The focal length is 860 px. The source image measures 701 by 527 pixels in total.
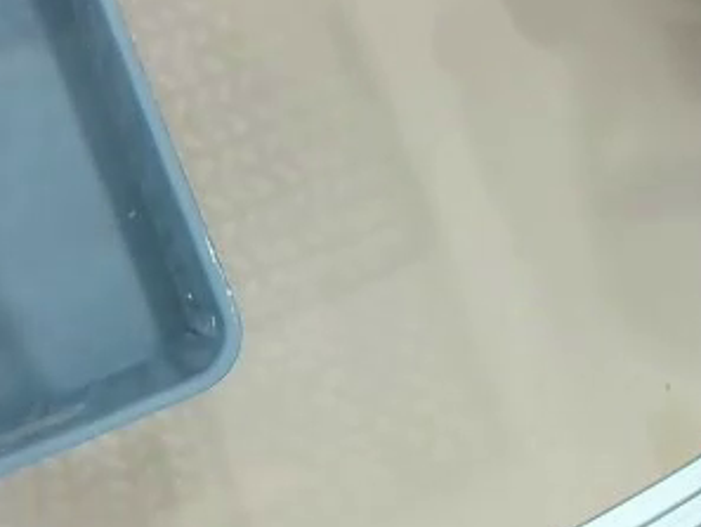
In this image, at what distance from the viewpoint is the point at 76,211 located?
42.5 cm

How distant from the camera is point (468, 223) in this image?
480 millimetres

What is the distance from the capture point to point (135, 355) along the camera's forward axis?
0.43 meters

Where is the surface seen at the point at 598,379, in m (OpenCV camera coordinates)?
(0.150, 0.067, 0.496)

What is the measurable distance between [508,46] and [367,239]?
0.15m

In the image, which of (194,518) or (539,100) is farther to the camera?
(539,100)

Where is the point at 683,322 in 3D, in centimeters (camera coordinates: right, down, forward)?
(21.1, 3.4, 51.3)

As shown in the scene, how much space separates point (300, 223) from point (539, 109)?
0.16m

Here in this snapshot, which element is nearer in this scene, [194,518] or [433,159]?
[194,518]

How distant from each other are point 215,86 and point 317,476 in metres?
0.22

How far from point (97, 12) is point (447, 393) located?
27.3 centimetres

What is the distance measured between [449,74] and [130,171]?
18.8 cm

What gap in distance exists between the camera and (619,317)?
0.50 m

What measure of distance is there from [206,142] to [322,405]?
153 mm

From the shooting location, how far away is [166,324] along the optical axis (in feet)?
1.41

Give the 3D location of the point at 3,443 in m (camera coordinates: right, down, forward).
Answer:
(-0.153, 0.078, 0.351)

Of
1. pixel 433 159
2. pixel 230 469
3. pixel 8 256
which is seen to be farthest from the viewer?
pixel 433 159

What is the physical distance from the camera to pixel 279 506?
44.7 cm

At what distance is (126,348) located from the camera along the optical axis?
42.6 cm

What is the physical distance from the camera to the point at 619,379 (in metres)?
0.50

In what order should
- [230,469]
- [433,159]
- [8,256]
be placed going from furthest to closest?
[433,159] > [230,469] > [8,256]

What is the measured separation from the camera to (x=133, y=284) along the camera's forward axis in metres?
0.43
